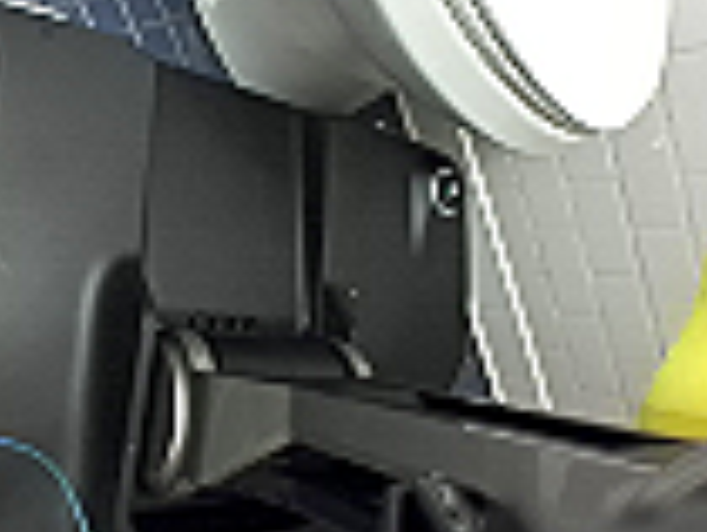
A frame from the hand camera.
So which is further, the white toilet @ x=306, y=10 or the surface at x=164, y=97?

The white toilet @ x=306, y=10

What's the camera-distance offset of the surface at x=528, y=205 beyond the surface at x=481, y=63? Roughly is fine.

477 mm

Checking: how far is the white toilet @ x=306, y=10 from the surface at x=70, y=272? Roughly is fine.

441 mm

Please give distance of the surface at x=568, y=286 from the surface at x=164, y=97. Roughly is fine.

747 mm

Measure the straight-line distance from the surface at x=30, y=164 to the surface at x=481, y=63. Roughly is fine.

383 mm

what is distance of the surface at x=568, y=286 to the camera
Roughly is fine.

1030 mm

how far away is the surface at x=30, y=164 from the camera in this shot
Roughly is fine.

434 mm

